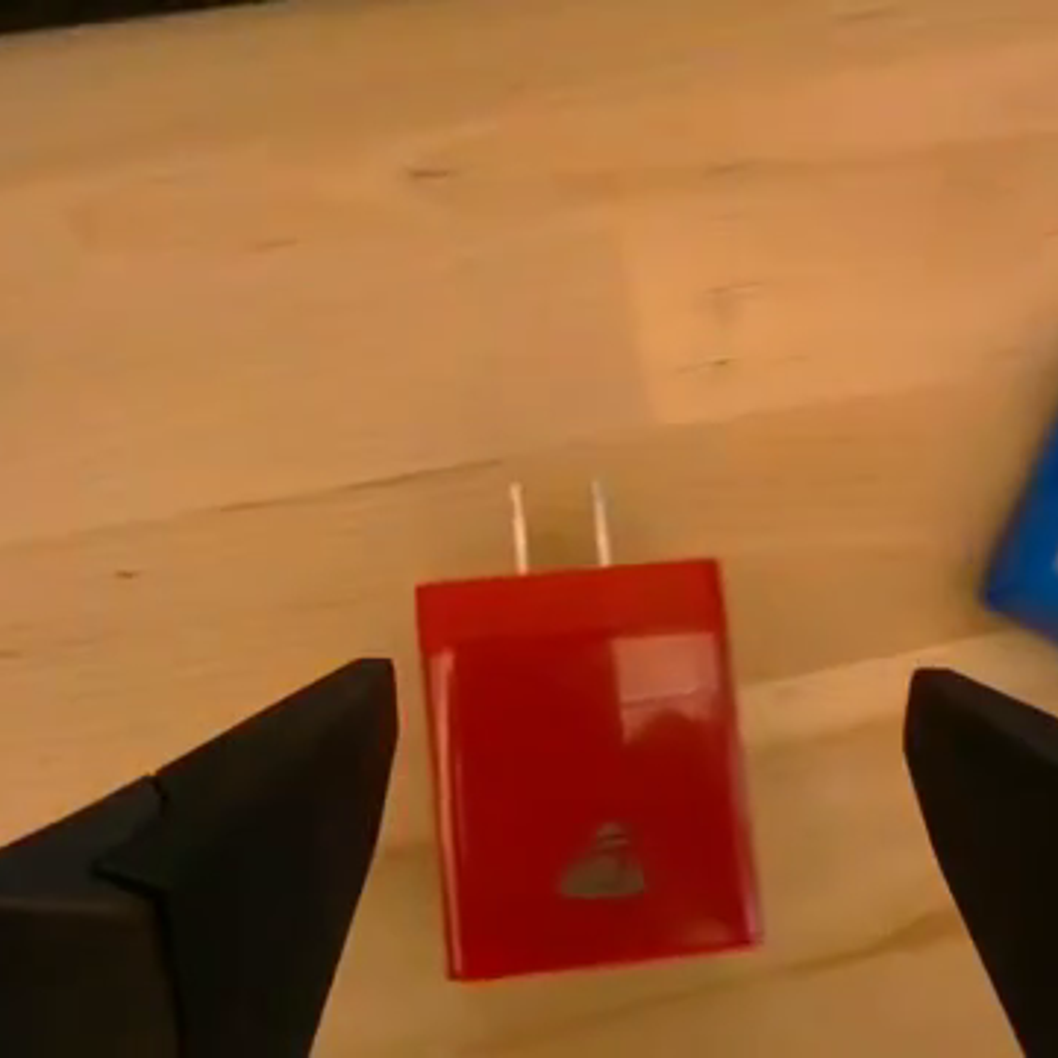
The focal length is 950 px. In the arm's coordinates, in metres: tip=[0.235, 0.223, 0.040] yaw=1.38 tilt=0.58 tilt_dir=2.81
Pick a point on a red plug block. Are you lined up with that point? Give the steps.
Red plug block: at (586, 756)
Spot straight below the gripper: (621, 712)
Error right in the picture: about -0.005 m
Error up in the picture: about -0.005 m
Picture right, in the arm's axes = (cos(yaw), sin(yaw)) = (cos(1.38), sin(1.38)) = (0.190, 0.982)
Picture up, in the arm's axes = (-sin(yaw), cos(yaw)) = (-0.982, 0.190)
Move = error right * picture right + error up * picture up = -0.005 * (0.190, 0.982) + (-0.005) * (-0.982, 0.190) = (0.004, -0.006) m
New position = tip + move = (0.235, 0.223) + (0.004, -0.006) = (0.239, 0.217) m
Length of the move = sqrt(0.004^2 + (-0.006)^2) = 0.007 m
Lined up (within 0.02 m)? 0.007 < 0.02, so yes
